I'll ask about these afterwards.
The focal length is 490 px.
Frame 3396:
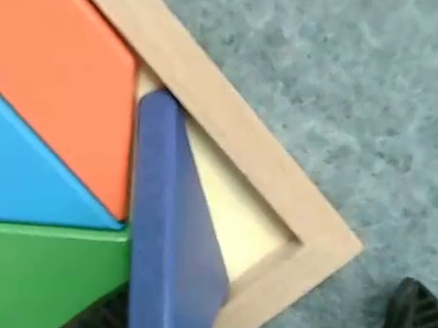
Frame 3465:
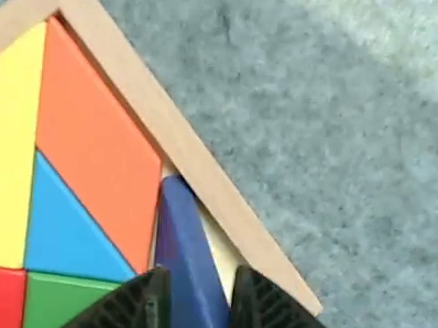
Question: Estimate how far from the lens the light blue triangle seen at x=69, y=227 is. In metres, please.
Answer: 0.136 metres from the camera.

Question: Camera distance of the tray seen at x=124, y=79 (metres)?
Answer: Approximately 0.135 metres.

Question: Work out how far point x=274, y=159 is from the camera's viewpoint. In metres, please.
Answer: It's roughly 0.147 metres from the lens.

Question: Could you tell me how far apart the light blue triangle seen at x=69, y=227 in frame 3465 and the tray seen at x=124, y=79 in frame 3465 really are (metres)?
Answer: ~0.043 metres

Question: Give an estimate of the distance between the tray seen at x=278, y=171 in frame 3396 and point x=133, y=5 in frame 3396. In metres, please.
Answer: Estimated: 0.044 metres.

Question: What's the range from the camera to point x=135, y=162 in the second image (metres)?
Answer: It's roughly 0.136 metres from the lens.

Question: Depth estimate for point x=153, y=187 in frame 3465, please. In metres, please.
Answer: Point x=153, y=187 in frame 3465 sits about 0.137 metres away.

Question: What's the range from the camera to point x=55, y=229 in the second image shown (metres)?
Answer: Its depth is about 0.136 metres.

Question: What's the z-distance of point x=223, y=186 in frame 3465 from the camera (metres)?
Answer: Approximately 0.140 metres.

